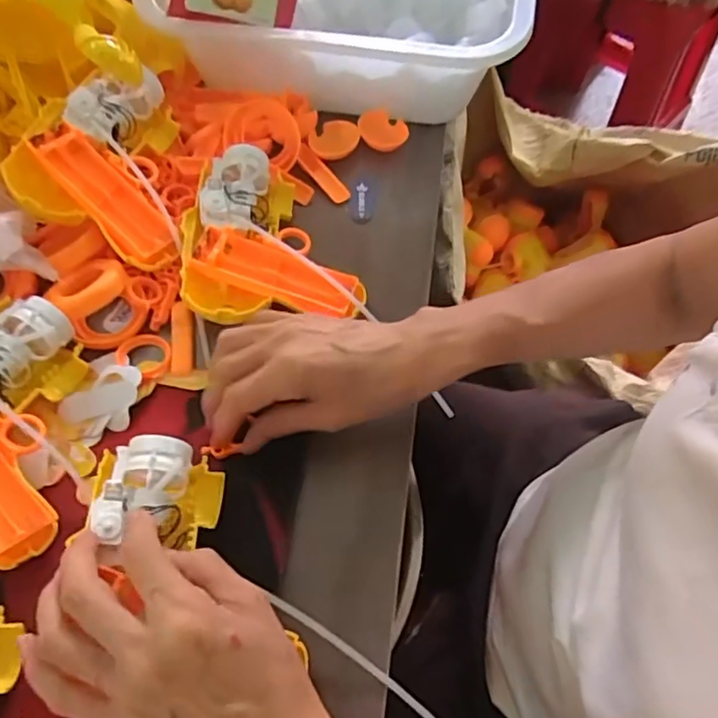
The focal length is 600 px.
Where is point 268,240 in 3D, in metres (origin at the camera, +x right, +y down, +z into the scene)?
(-0.063, -0.082, 0.419)

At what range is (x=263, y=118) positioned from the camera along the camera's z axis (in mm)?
477

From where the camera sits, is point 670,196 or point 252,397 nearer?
point 252,397

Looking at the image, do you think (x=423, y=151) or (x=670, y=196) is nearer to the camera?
(x=423, y=151)

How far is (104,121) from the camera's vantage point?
42.2cm

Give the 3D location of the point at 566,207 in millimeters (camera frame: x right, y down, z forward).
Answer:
(348, -252, 1027)

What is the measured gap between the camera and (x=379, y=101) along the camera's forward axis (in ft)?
1.602

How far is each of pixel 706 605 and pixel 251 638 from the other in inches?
7.33

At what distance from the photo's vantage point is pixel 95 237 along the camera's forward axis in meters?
0.411

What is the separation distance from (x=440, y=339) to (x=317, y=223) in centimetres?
17.5

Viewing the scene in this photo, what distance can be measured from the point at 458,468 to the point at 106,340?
11.59 inches

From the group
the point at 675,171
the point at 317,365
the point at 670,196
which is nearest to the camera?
the point at 317,365

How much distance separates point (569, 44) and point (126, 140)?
1211mm

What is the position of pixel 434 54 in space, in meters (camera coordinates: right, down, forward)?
(0.052, -0.209, 0.425)

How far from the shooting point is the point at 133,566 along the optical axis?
26.2 cm

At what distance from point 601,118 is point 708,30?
40.8cm

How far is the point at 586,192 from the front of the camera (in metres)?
0.973

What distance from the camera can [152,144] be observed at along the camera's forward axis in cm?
44.8

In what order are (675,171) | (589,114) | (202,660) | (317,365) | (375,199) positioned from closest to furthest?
(202,660) → (317,365) → (375,199) → (675,171) → (589,114)

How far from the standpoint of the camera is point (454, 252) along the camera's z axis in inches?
26.45

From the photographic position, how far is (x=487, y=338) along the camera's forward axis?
0.351m

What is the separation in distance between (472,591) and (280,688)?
26.1 cm

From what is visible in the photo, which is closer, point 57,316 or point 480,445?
point 57,316
